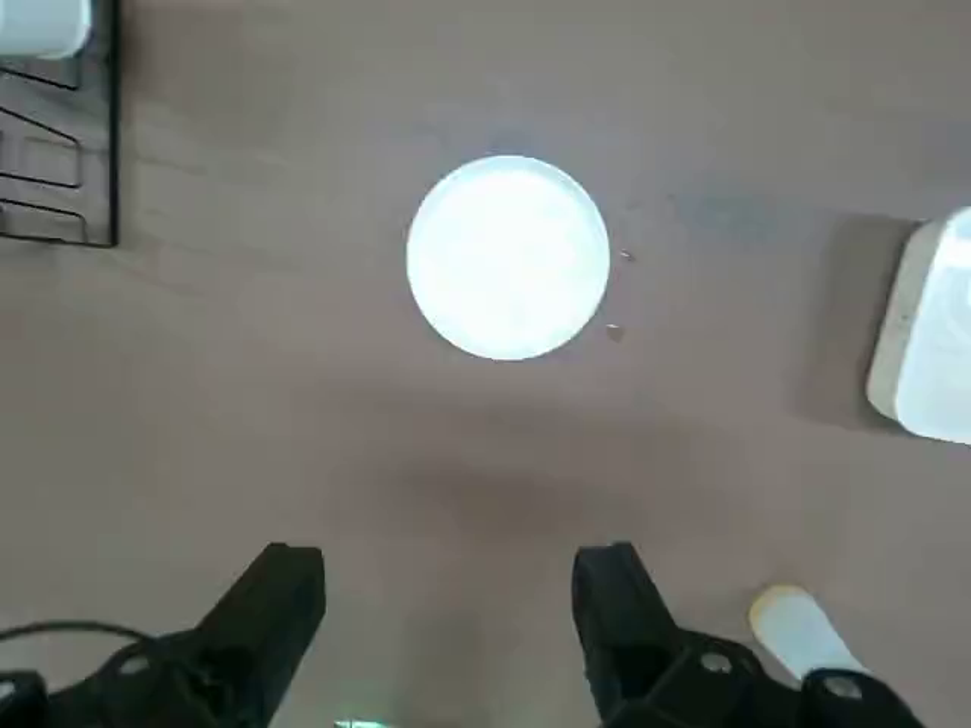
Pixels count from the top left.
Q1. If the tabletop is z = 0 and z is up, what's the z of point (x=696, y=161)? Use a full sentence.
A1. Measured up from the tabletop, point (x=696, y=161) is at 0 mm.

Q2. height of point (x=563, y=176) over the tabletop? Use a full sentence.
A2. Point (x=563, y=176) is 18 mm above the tabletop.

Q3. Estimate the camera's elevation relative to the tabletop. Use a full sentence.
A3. The lens's height over the tabletop is 567 mm.

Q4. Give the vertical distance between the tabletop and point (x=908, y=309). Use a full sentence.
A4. Measured up from the tabletop, point (x=908, y=309) is at 45 mm.

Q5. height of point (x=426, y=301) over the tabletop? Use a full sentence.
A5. Relative to the tabletop, the height of point (x=426, y=301) is 18 mm.

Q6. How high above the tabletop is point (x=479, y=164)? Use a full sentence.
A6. Point (x=479, y=164) is 19 mm above the tabletop.

